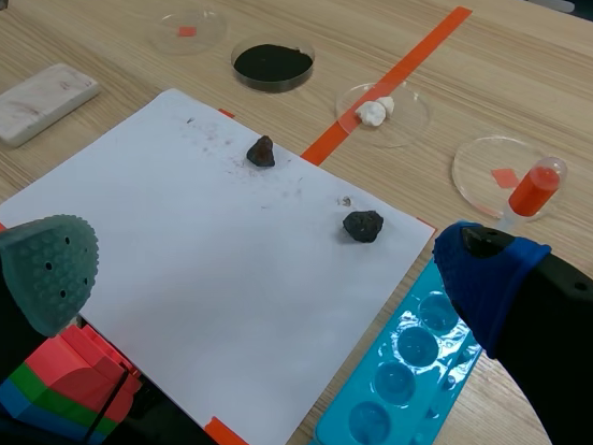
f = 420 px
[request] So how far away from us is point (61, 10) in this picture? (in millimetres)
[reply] 529 mm.
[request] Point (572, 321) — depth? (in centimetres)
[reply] 7 cm.
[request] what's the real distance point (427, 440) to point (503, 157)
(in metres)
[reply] 0.26 m.
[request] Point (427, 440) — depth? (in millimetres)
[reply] 232 mm.
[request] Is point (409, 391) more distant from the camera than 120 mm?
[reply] Yes.
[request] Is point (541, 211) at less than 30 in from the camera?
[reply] Yes.
